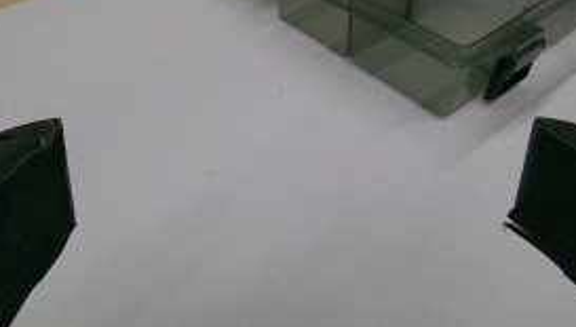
When the spot at pixel column 410, row 152 and the spot at pixel column 24, row 91 are compared by distance to the camera, the closer is the spot at pixel column 410, row 152.
From the lens, the spot at pixel column 461, row 53 is about seven inches away.
The spot at pixel column 387, row 319 lies at roughly six inches from the camera.
Depth-wise, of the spot at pixel column 306, row 186 and the spot at pixel column 309, row 81, the nearer is the spot at pixel column 306, row 186.
From the viewpoint of this photo, the spot at pixel column 121, row 129 is nine inches away.
The 3D distance between the spot at pixel column 121, row 129 and the spot at pixel column 387, row 319 comes to six inches.
The Euclidean distance from the spot at pixel column 24, row 91 to the spot at pixel column 461, row 53 measures nine inches.
